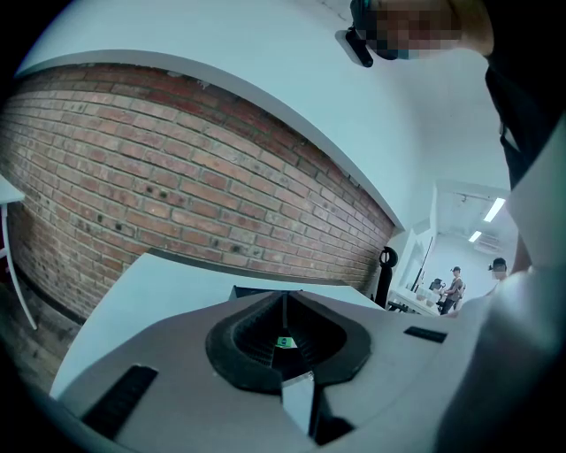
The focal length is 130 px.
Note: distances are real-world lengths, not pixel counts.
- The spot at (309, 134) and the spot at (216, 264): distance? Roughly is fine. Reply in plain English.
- About 680 millimeters apart.
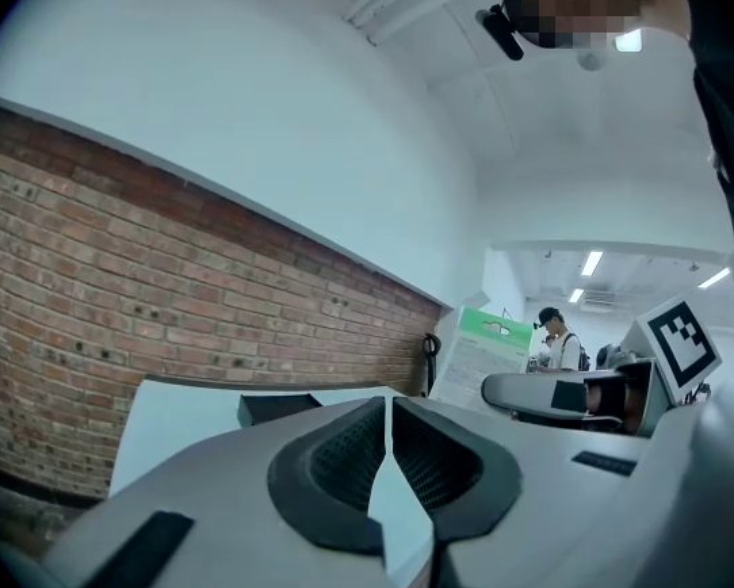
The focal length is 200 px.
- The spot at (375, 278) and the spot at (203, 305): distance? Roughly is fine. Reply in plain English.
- About 862 millimeters apart.
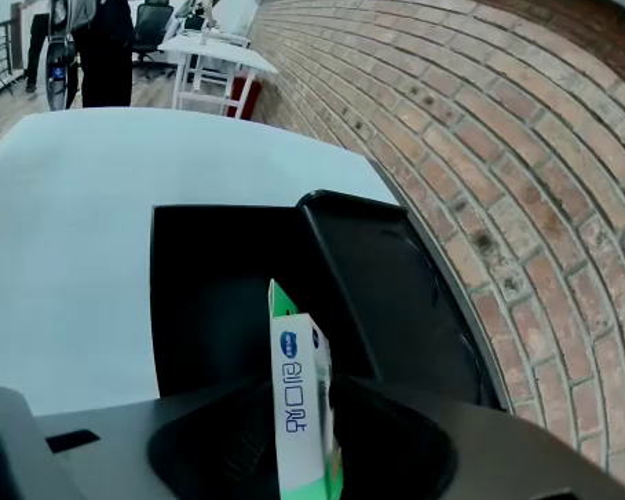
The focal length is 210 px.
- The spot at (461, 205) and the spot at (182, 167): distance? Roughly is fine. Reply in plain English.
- About 486 millimeters apart.
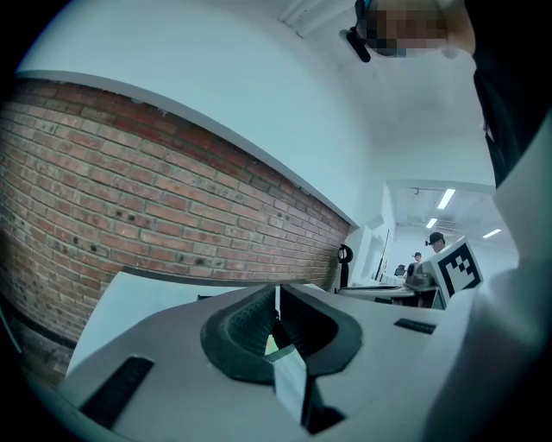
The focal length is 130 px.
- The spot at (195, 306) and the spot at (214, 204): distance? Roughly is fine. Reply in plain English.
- About 570 millimeters apart.
